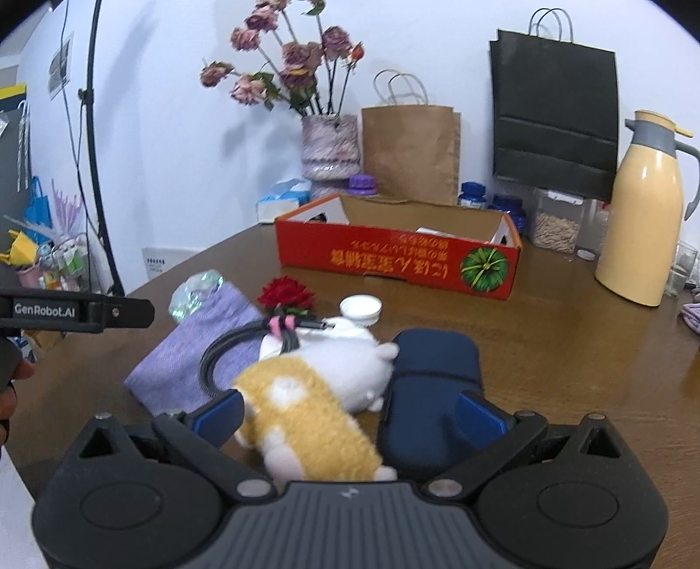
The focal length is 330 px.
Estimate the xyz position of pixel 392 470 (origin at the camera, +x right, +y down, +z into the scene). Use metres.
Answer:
(0.021, 0.078, 0.152)

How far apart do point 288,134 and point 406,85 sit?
0.330 meters

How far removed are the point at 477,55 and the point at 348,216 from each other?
18.83 inches

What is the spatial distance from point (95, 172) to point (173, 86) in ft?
1.399

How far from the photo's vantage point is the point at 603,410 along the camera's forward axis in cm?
20.5

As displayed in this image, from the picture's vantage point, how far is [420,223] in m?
0.580

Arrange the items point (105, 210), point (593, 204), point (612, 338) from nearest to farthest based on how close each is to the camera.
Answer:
1. point (612, 338)
2. point (593, 204)
3. point (105, 210)

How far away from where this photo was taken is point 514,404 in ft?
0.739

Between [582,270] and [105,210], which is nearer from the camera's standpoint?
[582,270]

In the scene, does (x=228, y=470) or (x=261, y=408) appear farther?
(x=261, y=408)

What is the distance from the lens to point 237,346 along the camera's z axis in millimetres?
280

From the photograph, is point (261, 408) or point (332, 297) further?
point (332, 297)

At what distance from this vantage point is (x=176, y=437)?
7.0cm

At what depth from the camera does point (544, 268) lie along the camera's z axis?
47.7cm

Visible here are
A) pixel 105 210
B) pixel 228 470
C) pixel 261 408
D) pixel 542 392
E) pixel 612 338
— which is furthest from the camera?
pixel 105 210

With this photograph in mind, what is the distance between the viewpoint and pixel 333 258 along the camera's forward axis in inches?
16.89

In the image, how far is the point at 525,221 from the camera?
596 mm

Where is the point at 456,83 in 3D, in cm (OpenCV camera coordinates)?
(23.0, -50.8, 55.0)

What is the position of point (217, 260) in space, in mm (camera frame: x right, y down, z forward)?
(-223, -94, 507)

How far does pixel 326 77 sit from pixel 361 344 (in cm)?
67.9

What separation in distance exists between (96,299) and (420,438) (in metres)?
0.201

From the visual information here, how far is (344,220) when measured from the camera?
620 mm

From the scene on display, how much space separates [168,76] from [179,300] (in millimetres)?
1012
